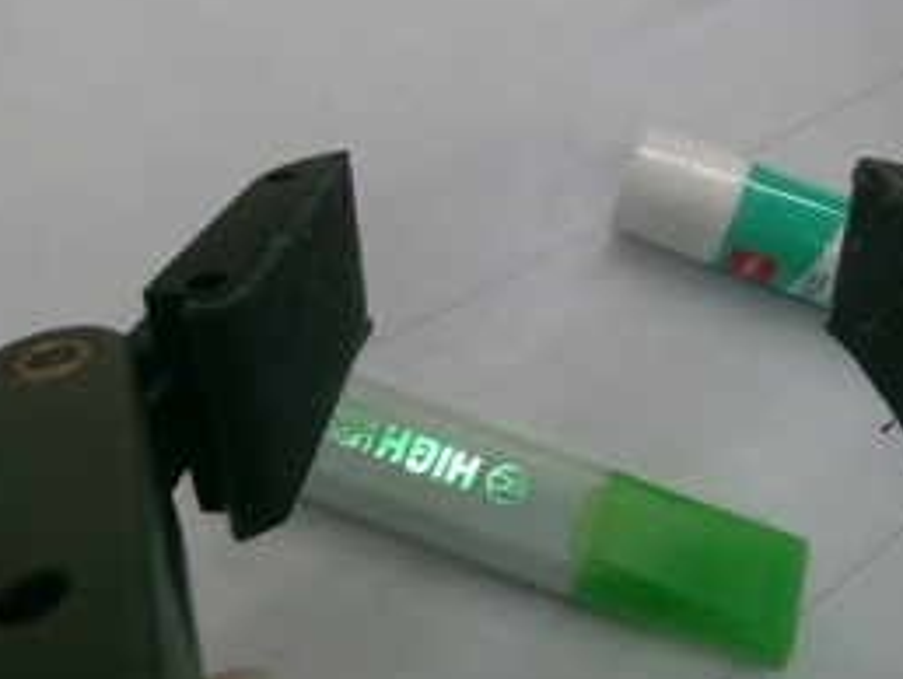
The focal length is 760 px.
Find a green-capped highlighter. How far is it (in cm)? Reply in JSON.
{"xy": [635, 551], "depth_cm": 13.4}
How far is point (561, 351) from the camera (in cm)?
16.9
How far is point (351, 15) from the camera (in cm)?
21.9
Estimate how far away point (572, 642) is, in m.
0.139
